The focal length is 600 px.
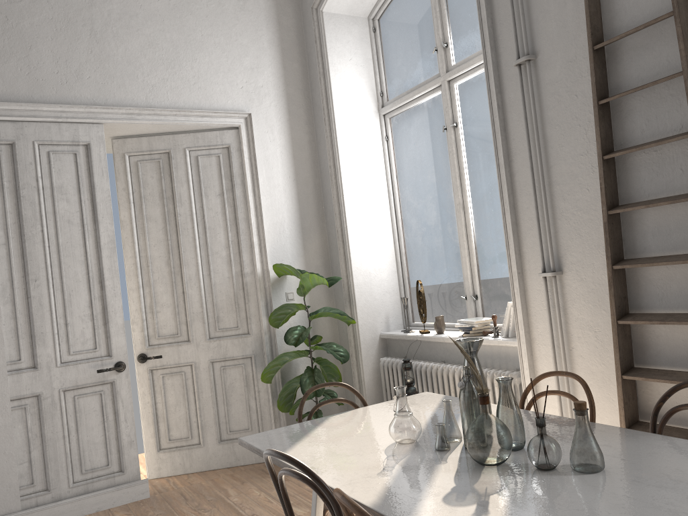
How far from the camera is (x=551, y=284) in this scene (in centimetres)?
322

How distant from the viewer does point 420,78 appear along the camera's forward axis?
483 centimetres

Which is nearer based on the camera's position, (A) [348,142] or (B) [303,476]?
(B) [303,476]

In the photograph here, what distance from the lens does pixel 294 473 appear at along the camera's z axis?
199 cm

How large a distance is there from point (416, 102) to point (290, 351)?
2327 millimetres

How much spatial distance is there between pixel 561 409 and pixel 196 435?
301 cm

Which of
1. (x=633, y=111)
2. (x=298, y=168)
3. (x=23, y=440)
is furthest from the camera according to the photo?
(x=298, y=168)

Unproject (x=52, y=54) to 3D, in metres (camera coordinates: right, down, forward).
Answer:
(-2.12, -1.52, 4.34)

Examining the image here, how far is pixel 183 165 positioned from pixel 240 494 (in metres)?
2.63

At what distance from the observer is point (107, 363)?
4.39 metres

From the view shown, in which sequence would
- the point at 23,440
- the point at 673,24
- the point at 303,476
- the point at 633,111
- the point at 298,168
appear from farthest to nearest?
the point at 298,168 → the point at 23,440 → the point at 633,111 → the point at 673,24 → the point at 303,476

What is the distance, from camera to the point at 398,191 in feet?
17.1

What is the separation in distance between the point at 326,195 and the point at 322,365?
1.50 meters

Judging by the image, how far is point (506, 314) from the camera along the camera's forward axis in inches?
153

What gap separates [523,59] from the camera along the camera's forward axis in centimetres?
317

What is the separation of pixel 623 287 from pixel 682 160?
0.63 metres

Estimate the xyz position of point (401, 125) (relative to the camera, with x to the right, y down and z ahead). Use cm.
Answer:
(49, -117, 510)

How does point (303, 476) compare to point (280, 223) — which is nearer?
point (303, 476)

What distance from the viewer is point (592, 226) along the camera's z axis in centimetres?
297

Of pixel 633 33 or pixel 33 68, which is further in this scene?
pixel 33 68

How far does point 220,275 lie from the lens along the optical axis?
196 inches

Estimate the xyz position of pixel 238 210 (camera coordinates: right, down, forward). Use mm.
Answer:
(-883, -441, 5002)

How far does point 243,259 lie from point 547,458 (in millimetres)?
3505
